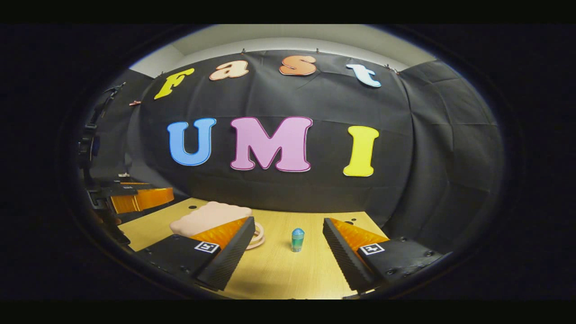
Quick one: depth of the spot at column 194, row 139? about 63.0 centimetres
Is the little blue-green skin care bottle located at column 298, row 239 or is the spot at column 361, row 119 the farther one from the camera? the spot at column 361, row 119
